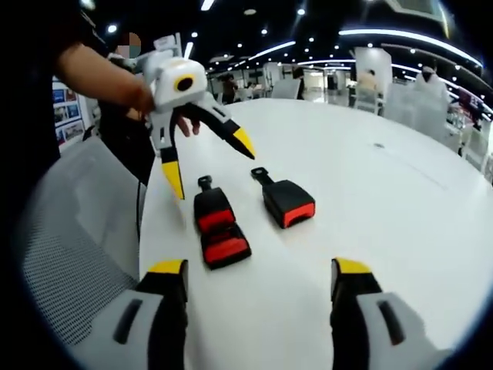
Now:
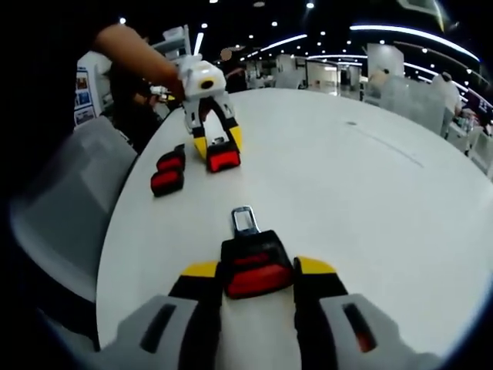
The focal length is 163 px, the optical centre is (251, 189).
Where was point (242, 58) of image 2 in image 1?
[229, 68]
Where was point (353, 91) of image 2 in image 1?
[340, 95]
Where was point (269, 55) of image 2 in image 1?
[257, 63]
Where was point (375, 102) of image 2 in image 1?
[369, 108]
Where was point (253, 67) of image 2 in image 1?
[240, 76]
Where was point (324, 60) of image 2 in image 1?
[311, 66]
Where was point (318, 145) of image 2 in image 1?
[367, 178]
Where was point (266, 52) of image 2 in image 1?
[253, 60]
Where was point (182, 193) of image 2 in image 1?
[254, 264]
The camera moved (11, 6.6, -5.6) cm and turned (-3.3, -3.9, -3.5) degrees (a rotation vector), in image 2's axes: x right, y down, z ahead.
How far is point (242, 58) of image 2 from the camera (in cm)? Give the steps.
Match in image 1: (229, 68)
Lens distortion: too large to triangulate
Estimated depth: about 459.8 cm
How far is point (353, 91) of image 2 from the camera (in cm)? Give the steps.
Match in image 1: (340, 95)
Lens distortion: too large to triangulate
Estimated depth: about 375.4 cm
